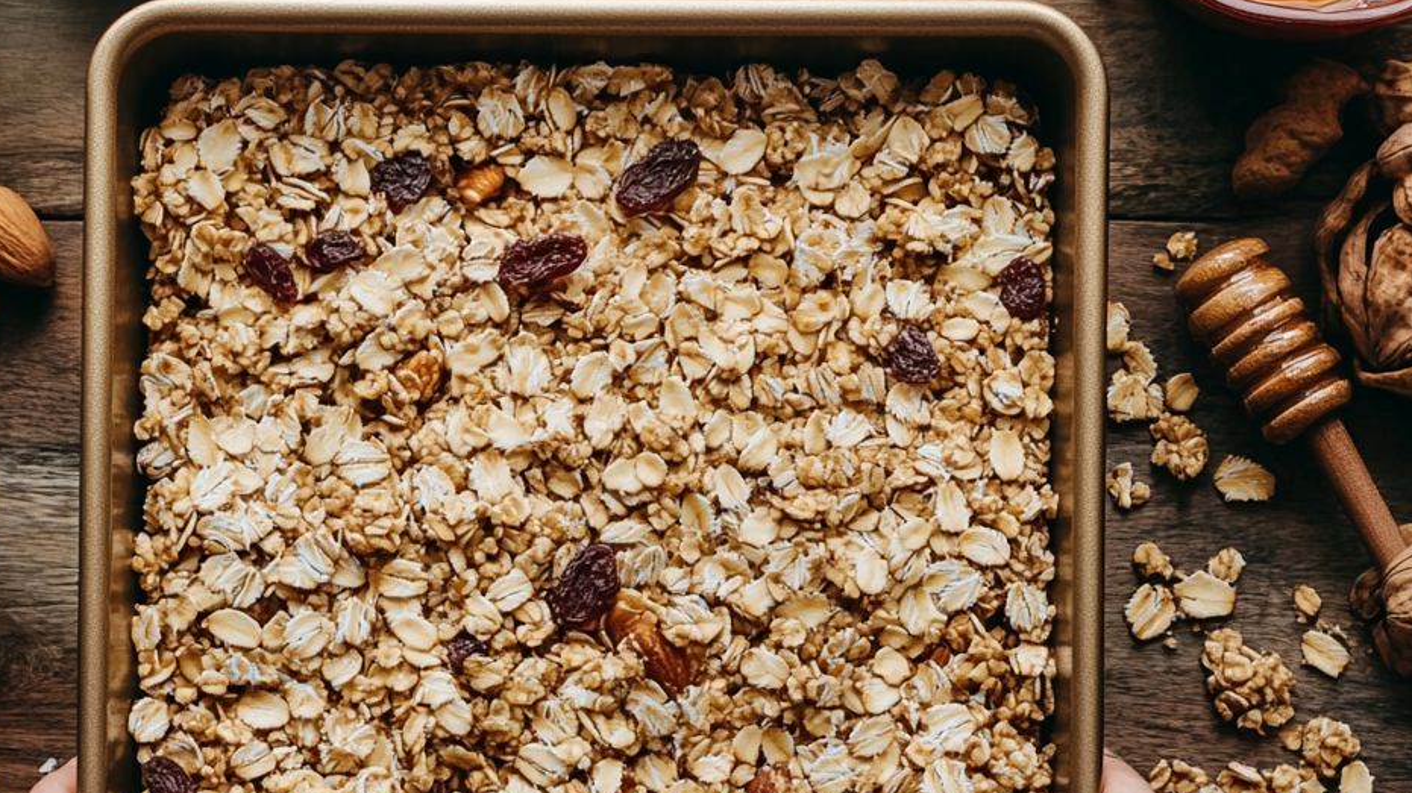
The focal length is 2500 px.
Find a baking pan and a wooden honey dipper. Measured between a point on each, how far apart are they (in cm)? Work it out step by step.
Baking pan: at (581, 35), depth ≈ 46.7 cm
Wooden honey dipper: at (1285, 375), depth ≈ 49.7 cm
Offset across the image ≈ 15.2 cm
Depth offset = 49.7 - 46.7 = 3.0 cm
Total distance = sqrt(offset across the image^2 + depth offset^2) = sqrt(15.2^2 + 3.0^2) = 15.5 cm
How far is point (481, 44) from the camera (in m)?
0.473
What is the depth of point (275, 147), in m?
0.476
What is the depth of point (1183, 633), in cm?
51.2
